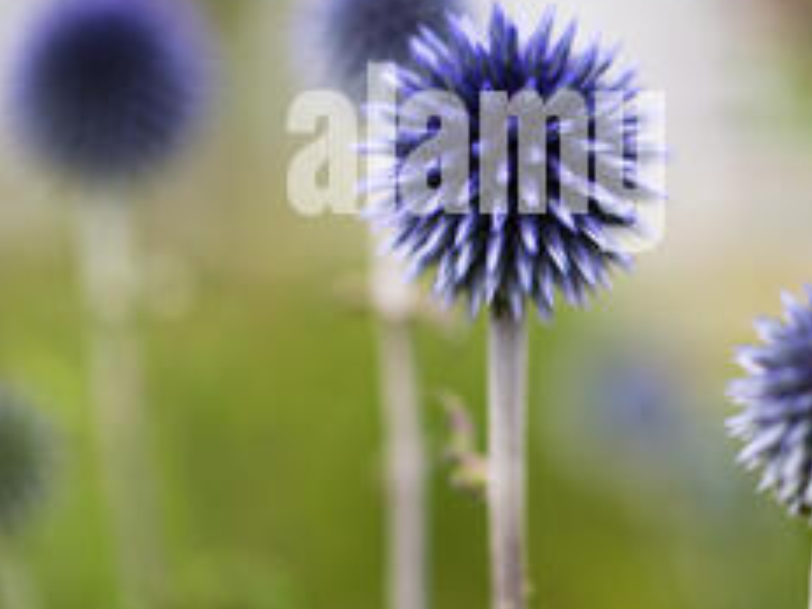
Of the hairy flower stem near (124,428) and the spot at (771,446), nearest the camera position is the spot at (771,446).
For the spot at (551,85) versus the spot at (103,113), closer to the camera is the spot at (551,85).
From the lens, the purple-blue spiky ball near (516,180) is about 10.8 inches away.
